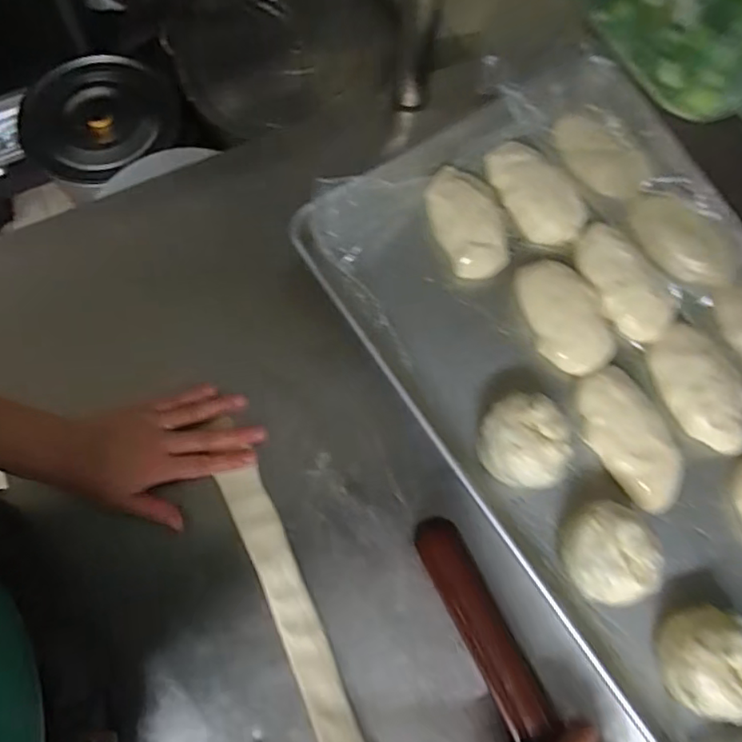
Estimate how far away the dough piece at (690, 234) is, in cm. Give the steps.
Endpoints: (627, 207), (737, 276)
True size ≈ 13.4 cm
Apparent size = sqrt((737 - 627)^2 + (276 - 207)^2) = 130 px
Focal length ≈ 550 px
Distance from the camera = focal length * true size / apparent size = 550 * 13.4 / 130 = 56.7 cm
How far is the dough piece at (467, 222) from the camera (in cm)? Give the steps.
Endpoints: (439, 169), (496, 274)
True size ≈ 12.0 cm
Apparent size = sqrt((496 - 439)^2 + (274 - 169)^2) = 119 px
Distance from the camera = focal length * true size / apparent size = 550 * 12.0 / 119 = 55.5 cm
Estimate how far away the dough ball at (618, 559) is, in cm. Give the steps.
Endpoints: (611, 500), (611, 606)
True size ≈ 8.8 cm
Apparent size = 606 - 500 = 106 px
Distance from the camera = focal length * true size / apparent size = 550 * 8.8 / 106 = 45.7 cm
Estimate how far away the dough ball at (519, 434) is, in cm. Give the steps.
Endpoints: (524, 392), (524, 488)
True size ≈ 8.5 cm
Apparent size = 488 - 392 = 96 px
Distance from the camera = focal length * true size / apparent size = 550 * 8.5 / 96 = 48.7 cm
